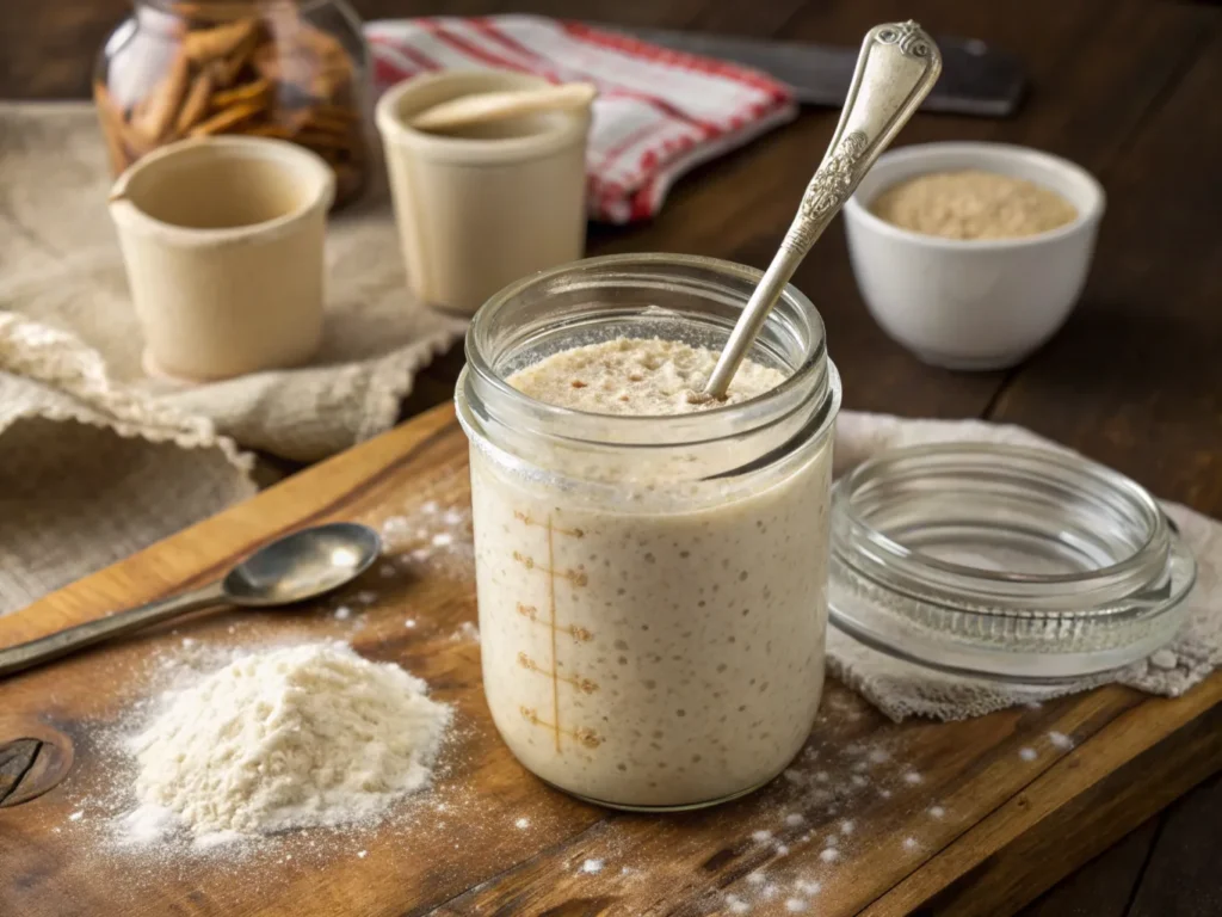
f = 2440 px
Q: check: width of the white ceramic bowl at (971, 272) < 0.04 m?
A: no
Q: What's the minimum gripper opening that fits around the glass mason jar at (652, 543), in m? Leave out the unit.
A: 0.082
Q: I want to know how far the pile of white flour is from the camera. (Unit: m) Leave out the unit.
A: 0.591
Q: The length of the pile of white flour is what, in m? Leave out the unit.
A: 0.078
Q: What's the camera depth reading for the glass jar lid at (1005, 564), in m? Leave out the unit.
A: 0.677
Q: how long the glass jar lid at (1005, 564) in real life
(Unit: m) Leave out the unit.
A: 0.096
Q: In terms of distance to the camera, which is greater: the white ceramic bowl at (971, 272) or the glass mason jar at (652, 543)?
A: white ceramic bowl
Q: Whats the length of the glass mason jar at (652, 543)
(Unit: m) Leave out the unit.
A: 0.128
